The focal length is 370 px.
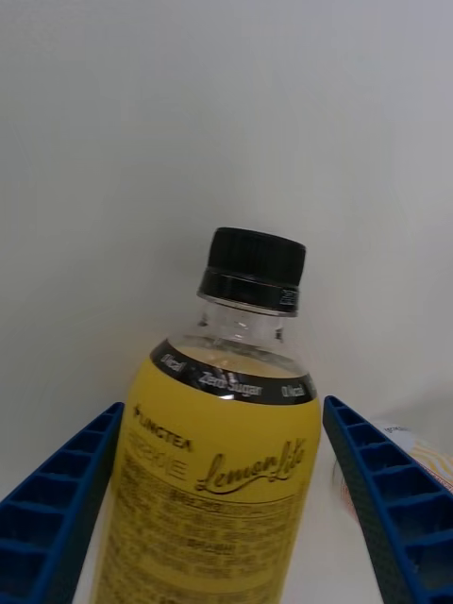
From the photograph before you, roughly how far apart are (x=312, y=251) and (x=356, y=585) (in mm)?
195

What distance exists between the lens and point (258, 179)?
15.1cm

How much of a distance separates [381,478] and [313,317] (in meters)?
0.08

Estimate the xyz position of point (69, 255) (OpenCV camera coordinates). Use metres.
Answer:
(-0.055, -0.017, 0.131)

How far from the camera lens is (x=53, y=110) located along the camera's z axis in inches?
4.81

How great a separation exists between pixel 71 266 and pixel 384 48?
0.530 feet

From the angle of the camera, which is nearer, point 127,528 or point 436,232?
point 127,528

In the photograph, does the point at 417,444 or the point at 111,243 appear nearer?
the point at 111,243

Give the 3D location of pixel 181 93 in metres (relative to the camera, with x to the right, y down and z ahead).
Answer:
(-0.016, -0.077, 0.135)

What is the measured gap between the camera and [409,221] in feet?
0.59

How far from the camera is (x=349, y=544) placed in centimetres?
20.4

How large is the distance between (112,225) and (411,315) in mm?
153

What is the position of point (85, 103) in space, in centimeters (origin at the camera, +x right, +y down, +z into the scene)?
(-4.8, -6.8, 12.5)

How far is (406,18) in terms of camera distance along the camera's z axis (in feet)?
0.53

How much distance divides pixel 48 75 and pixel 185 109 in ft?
0.15

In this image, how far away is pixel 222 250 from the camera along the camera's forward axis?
0.369 ft

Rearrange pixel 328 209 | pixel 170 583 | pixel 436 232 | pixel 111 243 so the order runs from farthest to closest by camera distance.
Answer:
pixel 436 232 → pixel 328 209 → pixel 111 243 → pixel 170 583

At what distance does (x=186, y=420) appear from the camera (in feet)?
0.32

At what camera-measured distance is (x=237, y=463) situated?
0.10m

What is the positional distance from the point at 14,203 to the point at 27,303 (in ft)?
0.11

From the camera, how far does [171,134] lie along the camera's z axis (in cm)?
13.6

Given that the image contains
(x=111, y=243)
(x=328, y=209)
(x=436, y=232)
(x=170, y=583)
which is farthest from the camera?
(x=436, y=232)

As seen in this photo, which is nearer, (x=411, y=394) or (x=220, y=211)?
(x=220, y=211)
